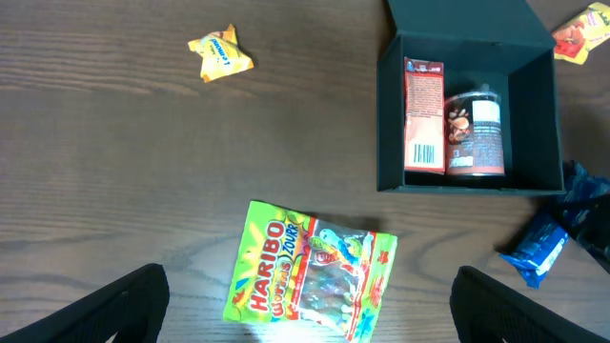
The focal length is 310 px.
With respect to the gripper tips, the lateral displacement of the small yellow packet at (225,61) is 4.0 inches to the left.
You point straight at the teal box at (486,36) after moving 8.5 inches to the right and 2.2 inches up.
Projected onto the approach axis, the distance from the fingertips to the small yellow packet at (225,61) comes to 13.0 inches.
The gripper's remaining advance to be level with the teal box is 13.2 inches.
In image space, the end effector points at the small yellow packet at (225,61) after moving up.
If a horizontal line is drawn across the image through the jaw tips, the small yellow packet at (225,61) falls above it.
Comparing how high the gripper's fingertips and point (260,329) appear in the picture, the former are higher.
